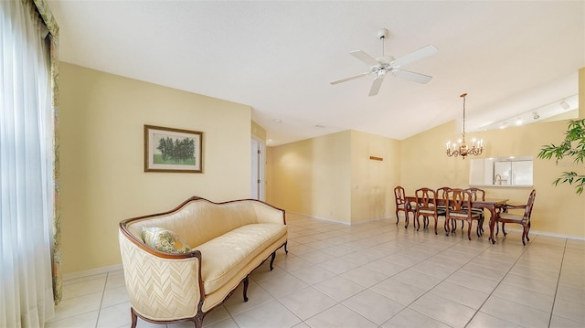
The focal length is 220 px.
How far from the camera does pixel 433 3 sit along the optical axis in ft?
7.25

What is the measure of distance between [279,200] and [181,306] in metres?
6.36

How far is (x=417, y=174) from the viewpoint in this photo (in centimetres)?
684

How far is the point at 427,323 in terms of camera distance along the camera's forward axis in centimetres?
185

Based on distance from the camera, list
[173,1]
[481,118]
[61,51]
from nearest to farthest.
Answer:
[173,1] → [61,51] → [481,118]

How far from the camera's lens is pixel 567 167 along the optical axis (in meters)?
4.54

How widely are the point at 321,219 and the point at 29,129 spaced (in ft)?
19.1

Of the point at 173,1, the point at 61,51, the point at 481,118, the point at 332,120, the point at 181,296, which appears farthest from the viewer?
the point at 481,118

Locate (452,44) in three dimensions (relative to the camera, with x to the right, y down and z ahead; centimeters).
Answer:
(212, -159, 291)

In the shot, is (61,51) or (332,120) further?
(332,120)

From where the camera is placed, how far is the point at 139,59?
265cm

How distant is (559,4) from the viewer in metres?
2.54

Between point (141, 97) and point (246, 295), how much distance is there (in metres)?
2.90

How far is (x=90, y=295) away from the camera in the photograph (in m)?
2.28

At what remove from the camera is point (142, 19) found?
2.11m

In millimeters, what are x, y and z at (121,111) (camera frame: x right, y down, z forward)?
(-2271, -702, 2910)

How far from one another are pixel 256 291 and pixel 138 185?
2131 mm

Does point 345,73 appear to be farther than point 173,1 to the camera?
Yes

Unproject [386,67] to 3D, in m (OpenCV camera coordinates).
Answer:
(1.02, -1.06, 2.40)

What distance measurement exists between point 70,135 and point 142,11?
1.76 metres

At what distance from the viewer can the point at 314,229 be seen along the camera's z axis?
520 cm

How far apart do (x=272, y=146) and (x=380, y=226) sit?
4605 millimetres
